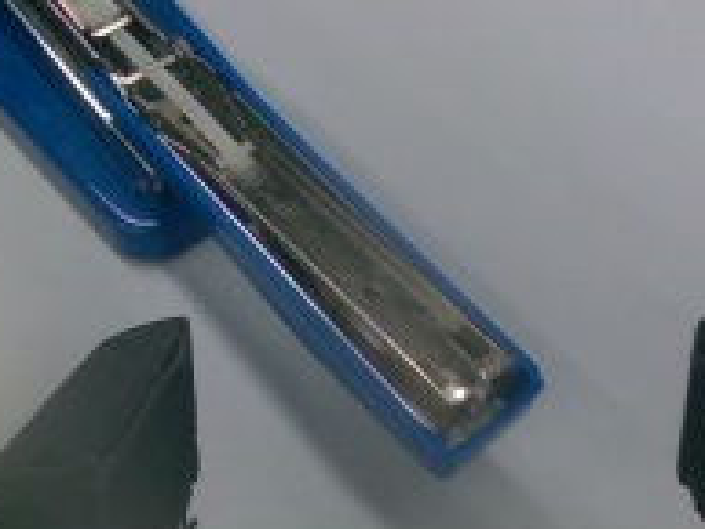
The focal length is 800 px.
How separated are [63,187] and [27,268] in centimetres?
2.3

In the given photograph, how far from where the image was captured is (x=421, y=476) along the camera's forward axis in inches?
6.25

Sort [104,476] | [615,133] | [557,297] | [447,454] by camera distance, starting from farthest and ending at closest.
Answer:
[615,133]
[557,297]
[447,454]
[104,476]

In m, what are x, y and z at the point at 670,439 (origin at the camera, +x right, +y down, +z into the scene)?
(0.067, 0.037, 0.165)

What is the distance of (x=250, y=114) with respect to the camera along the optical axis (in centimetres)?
16.6

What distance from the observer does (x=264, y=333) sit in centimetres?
17.5

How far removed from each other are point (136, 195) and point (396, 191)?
0.061m

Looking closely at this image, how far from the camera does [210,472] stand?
0.518 ft

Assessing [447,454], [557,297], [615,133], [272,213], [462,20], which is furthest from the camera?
[462,20]

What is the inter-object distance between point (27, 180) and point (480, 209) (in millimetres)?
110

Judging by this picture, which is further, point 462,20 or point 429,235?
point 462,20

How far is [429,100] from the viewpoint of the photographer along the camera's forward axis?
0.213m

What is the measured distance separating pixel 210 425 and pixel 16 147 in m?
0.089

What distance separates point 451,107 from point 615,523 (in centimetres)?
11.2

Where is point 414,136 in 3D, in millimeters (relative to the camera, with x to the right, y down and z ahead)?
(16, -32, 206)

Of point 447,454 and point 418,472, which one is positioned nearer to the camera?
point 447,454

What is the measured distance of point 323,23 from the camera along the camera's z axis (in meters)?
0.226

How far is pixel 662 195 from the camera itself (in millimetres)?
199

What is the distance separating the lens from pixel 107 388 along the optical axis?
8.1cm

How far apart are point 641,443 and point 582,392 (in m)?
0.016

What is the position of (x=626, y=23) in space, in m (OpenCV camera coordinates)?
(0.079, -0.069, 0.231)

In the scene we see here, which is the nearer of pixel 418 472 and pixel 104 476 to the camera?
pixel 104 476

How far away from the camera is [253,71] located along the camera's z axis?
0.709ft
